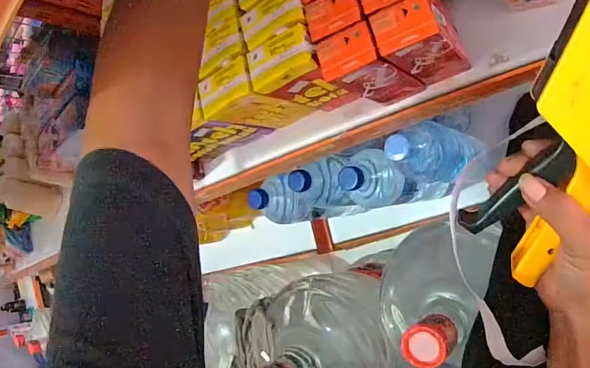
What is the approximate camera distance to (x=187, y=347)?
8.65 inches

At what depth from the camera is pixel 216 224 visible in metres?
0.957

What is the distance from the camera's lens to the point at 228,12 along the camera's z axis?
40.3 cm

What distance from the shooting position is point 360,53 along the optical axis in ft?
1.069

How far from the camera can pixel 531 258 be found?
0.817ft

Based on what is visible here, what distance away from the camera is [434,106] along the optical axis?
43.2cm

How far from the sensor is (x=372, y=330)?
703mm

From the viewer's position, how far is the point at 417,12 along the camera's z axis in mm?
295
